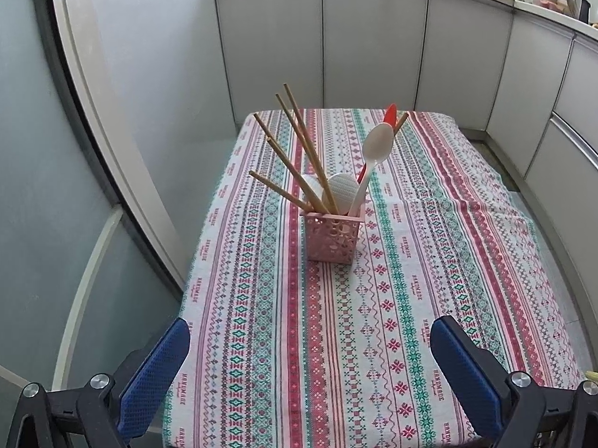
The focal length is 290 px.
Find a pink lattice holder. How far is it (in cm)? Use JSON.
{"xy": [329, 235], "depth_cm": 37.6}
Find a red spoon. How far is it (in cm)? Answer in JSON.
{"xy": [389, 119], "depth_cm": 32.5}
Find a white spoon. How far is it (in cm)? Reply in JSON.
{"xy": [379, 142], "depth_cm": 32.4}
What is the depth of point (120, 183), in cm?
31.6
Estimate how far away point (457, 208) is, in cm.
48.8
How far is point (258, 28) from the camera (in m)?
0.89
